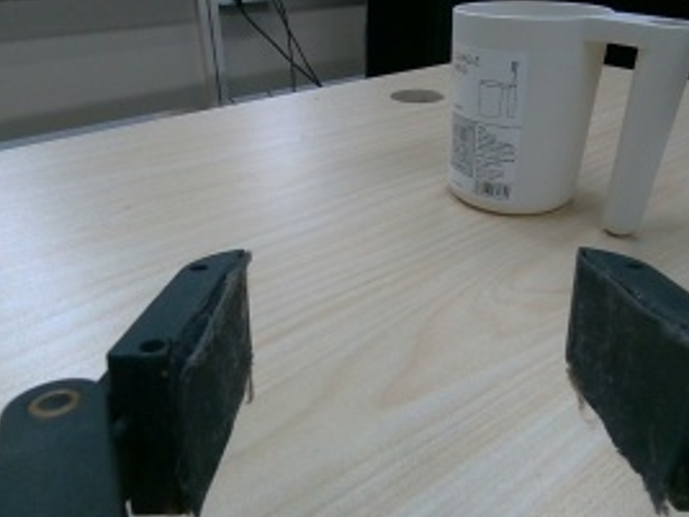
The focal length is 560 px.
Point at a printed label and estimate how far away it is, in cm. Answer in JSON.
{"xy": [489, 70], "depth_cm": 25.8}
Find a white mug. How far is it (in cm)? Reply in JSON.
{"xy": [528, 45], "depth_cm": 24.6}
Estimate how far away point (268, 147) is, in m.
0.387
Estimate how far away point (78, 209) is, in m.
0.303
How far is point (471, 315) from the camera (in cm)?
22.0
